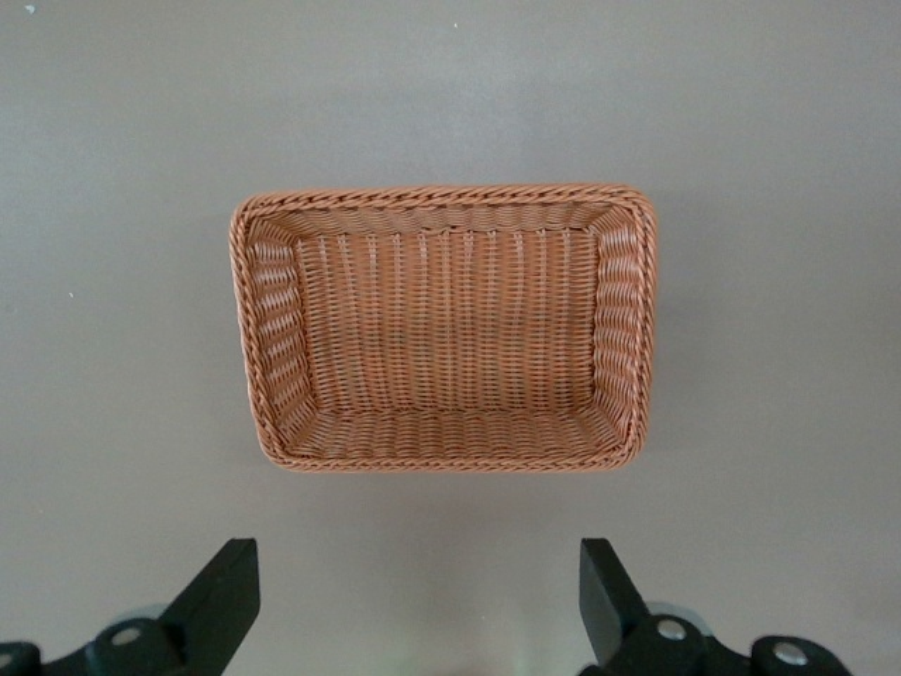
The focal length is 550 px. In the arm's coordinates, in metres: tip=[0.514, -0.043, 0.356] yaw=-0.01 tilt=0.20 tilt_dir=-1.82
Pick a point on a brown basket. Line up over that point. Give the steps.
Brown basket: at (268, 340)
Going straight down, the gripper lands at: (461, 303)
Offset right in the image ≈ -0.167 m
Offset up in the image ≈ -0.021 m
Image right, in the arm's axes = (cos(yaw), sin(yaw)) = (cos(-0.01), sin(-0.01)) = (1.000, -0.010)
Image up, in the arm's axes = (-sin(yaw), cos(yaw)) = (0.010, 1.000)
Move = offset right · image right + offset up · image up = -0.167 · (1.000, -0.010) + (-0.021) · (0.010, 1.000) = (-0.167, -0.019) m
Goal = tip + move = (0.514, -0.043) + (-0.167, -0.019) = (0.347, -0.062) m
Length of the move = √((-0.167)² + (-0.019)²) = 0.168 m
Lined up before moving (within 0.02 m)? 0.168 ≥ 0.02, so no
